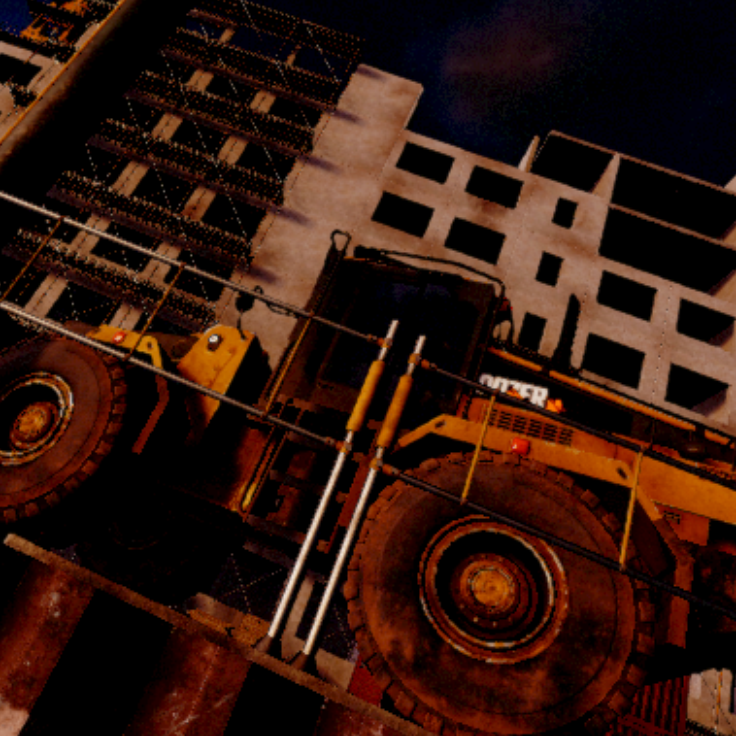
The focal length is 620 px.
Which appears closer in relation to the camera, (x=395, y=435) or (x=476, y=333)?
(x=395, y=435)

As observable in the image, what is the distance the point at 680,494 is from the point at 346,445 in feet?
12.2

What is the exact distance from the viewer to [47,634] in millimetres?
1667

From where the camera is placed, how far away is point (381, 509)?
4498 millimetres

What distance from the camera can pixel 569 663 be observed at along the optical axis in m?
3.89

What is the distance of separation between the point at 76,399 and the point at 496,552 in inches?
145

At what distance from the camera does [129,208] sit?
97.4 feet

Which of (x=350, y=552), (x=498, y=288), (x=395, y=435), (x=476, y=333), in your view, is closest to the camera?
(x=350, y=552)

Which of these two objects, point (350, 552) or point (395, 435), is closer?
point (350, 552)

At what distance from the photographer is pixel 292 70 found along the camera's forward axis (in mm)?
34553

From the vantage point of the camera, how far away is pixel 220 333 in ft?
21.0

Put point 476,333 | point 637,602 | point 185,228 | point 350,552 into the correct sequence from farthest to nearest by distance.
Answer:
point 185,228 > point 476,333 > point 637,602 > point 350,552

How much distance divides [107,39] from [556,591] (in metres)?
4.47

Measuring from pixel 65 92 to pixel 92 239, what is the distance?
28998mm

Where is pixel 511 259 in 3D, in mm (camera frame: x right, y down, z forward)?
(7104, -5655, 33223)

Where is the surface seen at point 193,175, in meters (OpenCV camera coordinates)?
(-9.49, -10.33, 32.09)

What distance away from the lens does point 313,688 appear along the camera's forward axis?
6.58 feet

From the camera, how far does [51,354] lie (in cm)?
551

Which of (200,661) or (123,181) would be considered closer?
(200,661)

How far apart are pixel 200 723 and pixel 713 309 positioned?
3699 centimetres

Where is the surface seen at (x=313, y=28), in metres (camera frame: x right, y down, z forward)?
(-3.44, -20.22, 36.44)

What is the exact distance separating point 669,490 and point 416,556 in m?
2.18

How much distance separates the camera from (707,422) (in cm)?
3099
